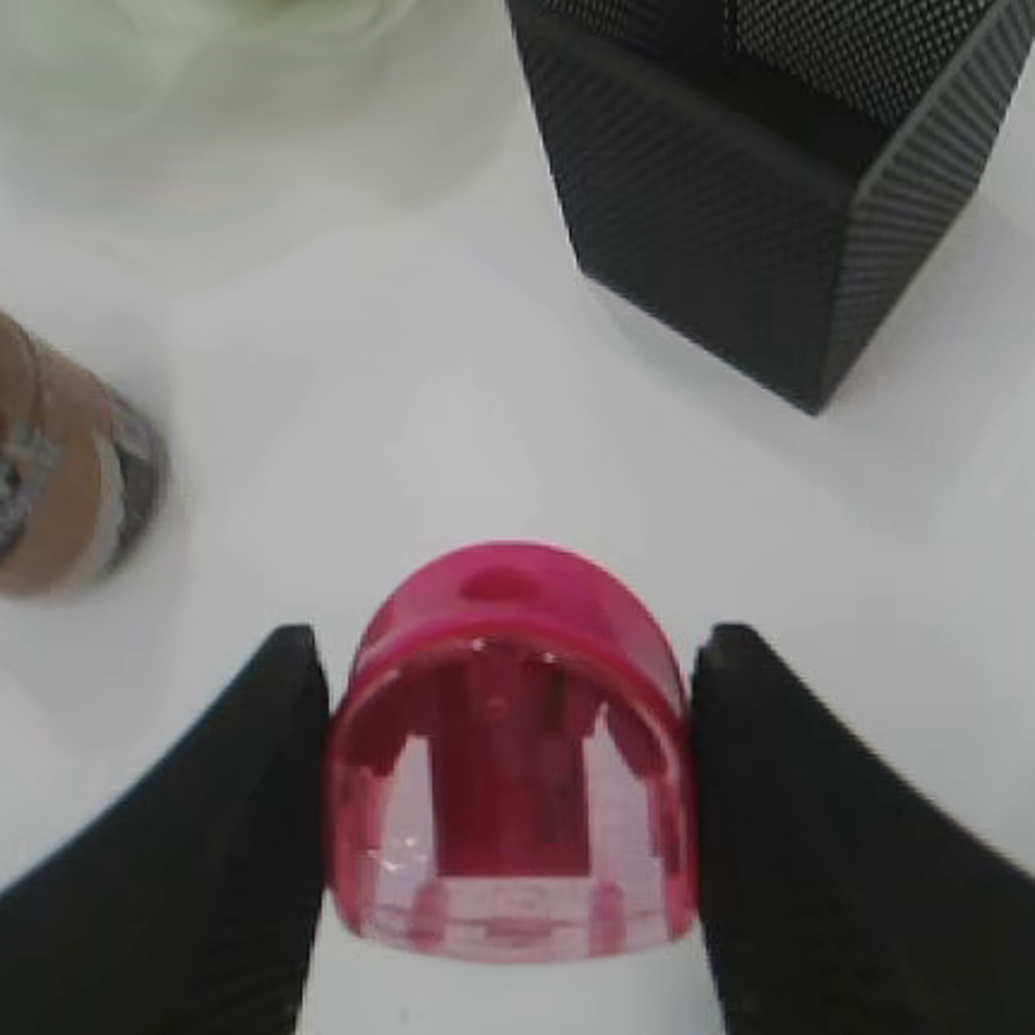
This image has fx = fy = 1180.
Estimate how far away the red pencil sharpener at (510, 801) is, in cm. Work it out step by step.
Physical size ≈ 3.7 cm
Edge pixels: (501, 546), (517, 961)
Apparent size = √((517 − 501)² + (961 − 546)²) = 415 px
Distance from the camera = focal length × physical size ÷ apparent size = 1180 × 3.7 ÷ 415 = 10.5 cm
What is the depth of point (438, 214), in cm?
31.3
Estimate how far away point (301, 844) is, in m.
0.096
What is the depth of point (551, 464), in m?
0.285
